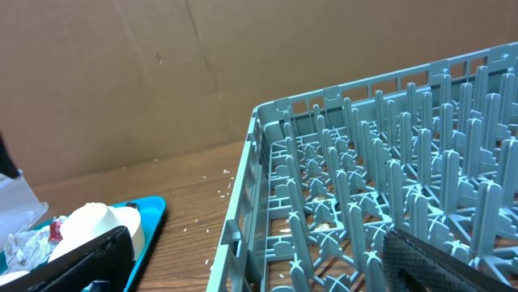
Give the along-axis distance from the fingertip plane to the teal tray at [151, 203]. Use mm. Answer: Approx. 312 millimetres
Left/right offset of the teal tray at [151, 203] with respect to the end effector? Use mm. Answer: Left by 191 millimetres
